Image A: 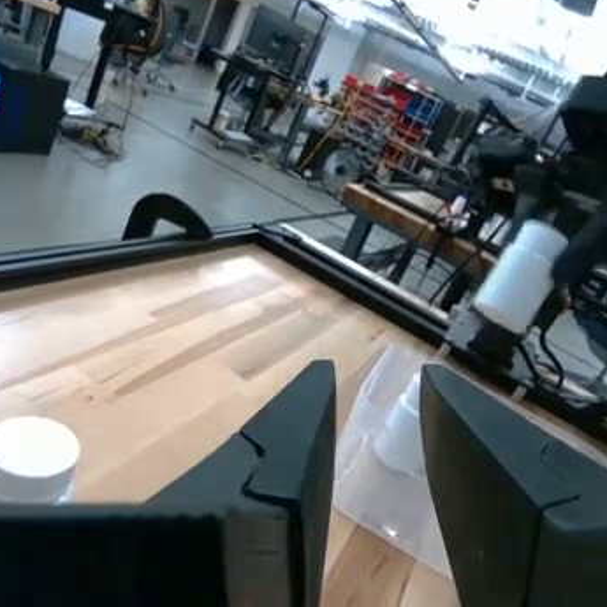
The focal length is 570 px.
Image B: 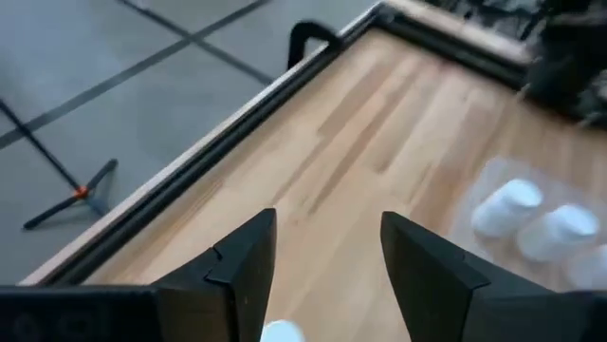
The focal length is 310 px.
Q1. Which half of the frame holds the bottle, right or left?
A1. right

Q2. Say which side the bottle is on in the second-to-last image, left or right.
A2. left

